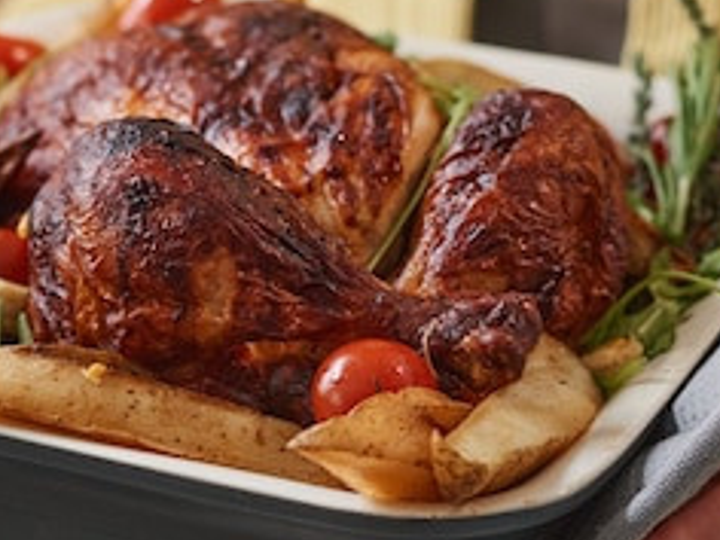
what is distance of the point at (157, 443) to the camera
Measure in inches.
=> 33.3
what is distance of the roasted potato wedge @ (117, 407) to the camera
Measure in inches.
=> 33.4
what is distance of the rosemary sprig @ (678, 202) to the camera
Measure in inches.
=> 38.2
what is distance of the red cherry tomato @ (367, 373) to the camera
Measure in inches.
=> 33.5
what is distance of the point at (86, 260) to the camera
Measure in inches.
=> 34.4
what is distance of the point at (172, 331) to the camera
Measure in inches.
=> 34.2
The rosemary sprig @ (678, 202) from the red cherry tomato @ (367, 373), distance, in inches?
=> 6.1
